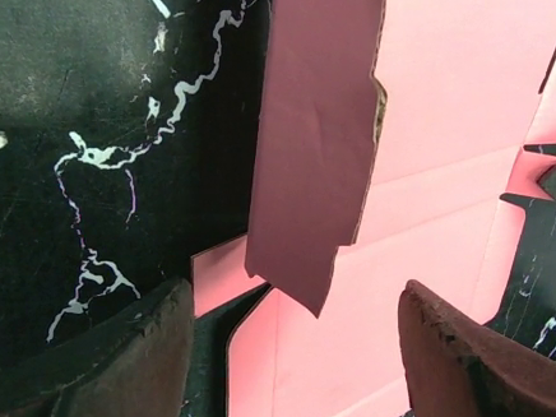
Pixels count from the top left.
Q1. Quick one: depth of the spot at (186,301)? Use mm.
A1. 137 mm

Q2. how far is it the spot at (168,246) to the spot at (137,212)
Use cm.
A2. 1.4 cm

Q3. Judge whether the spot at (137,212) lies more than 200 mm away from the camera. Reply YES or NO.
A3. NO

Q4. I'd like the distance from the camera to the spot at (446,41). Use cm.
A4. 16.4 cm

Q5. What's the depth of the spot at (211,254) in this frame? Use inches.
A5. 5.9 in

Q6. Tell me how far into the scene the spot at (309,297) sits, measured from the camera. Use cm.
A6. 13.3 cm

